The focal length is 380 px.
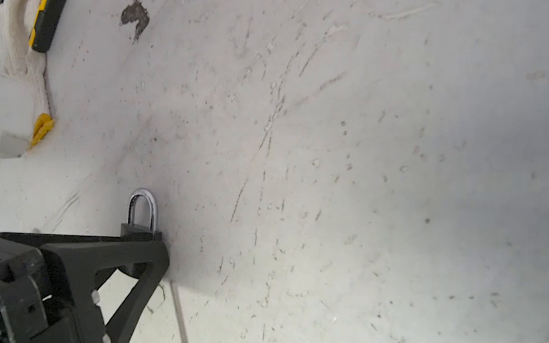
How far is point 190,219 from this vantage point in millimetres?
207

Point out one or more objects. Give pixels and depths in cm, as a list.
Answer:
- silver shackle (144, 209): 22.9 cm

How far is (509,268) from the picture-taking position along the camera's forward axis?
0.442 feet

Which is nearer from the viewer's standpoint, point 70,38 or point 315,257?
point 315,257

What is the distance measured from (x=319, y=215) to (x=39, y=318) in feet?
0.392

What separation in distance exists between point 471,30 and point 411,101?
2.6 centimetres

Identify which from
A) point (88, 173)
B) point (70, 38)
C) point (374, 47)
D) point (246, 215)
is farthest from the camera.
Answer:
point (70, 38)

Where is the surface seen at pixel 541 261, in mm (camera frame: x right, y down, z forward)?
(78, 26, 131)

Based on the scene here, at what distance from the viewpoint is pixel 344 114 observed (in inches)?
6.53

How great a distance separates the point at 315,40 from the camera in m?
0.175

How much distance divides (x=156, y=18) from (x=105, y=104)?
70 millimetres

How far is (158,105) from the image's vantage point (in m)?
0.227

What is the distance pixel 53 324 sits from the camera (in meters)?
0.134

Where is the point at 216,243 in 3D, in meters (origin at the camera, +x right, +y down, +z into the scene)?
(-0.032, 0.036, 0.197)

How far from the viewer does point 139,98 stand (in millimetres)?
237

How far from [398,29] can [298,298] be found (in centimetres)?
10.9

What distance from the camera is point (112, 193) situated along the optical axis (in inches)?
9.74

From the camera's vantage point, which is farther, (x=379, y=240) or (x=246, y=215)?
(x=246, y=215)
